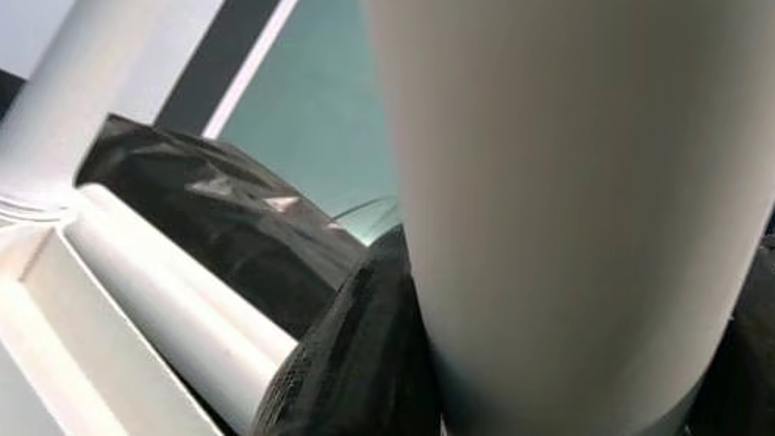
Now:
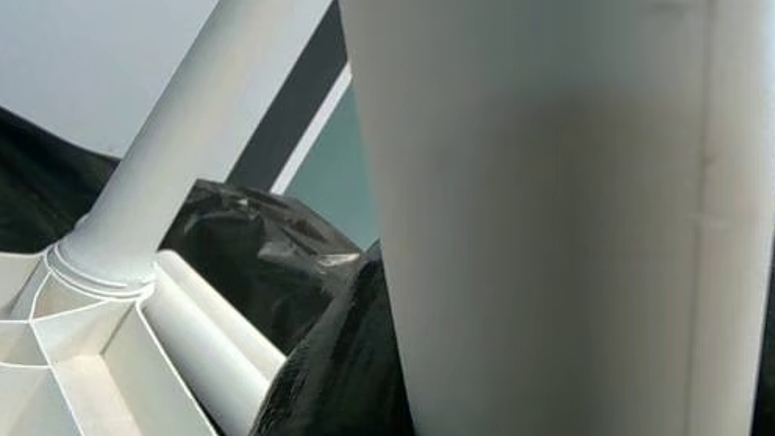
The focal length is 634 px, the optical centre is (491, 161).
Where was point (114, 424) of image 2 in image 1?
[41, 350]
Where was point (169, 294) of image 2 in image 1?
[95, 220]
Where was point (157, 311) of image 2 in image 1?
[82, 237]
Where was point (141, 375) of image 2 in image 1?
[69, 301]
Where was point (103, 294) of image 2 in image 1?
[18, 217]
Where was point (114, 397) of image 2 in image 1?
[39, 324]
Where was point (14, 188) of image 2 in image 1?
out of view
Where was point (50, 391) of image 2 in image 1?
out of view
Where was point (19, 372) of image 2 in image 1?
out of view
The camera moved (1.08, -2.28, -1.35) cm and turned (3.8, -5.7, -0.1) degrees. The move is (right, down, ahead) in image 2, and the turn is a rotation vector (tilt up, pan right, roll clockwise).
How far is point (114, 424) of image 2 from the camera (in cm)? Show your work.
Match in image 1: (41, 350)
Lens distortion: small
Without the rotation = (41, 350) rotated by (-3.8, 5.7, 0.1) degrees = (121, 383)
Shift in y = 383 - 424 = -41 px
Pixels from centre = 383 - 161 = 222 px
Depth = (focal length · move down - pixels from centre · move ahead) / shift = (634 · (-2.28) - 222 · (-1.35)) / (-41) = (-1445.52 - (-299.7)) / (-41) = -1145.82 / (-41) = 27.9 cm
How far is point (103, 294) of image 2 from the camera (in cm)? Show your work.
Match in image 1: (18, 217)
Lens distortion: small
Without the rotation = (18, 217) rotated by (-3.8, 5.7, 0.1) degrees = (106, 254)
Shift in y = 254 - 294 = -40 px
Pixels from centre = 254 - 161 = 93 px
Depth = (focal length · move down - pixels from centre · move ahead) / shift = (634 · (-2.28) - 93 · (-1.35)) / (-40) = (-1445.52 - (-125.55)) / (-40) = -1319.97 / (-40) = 33.0 cm
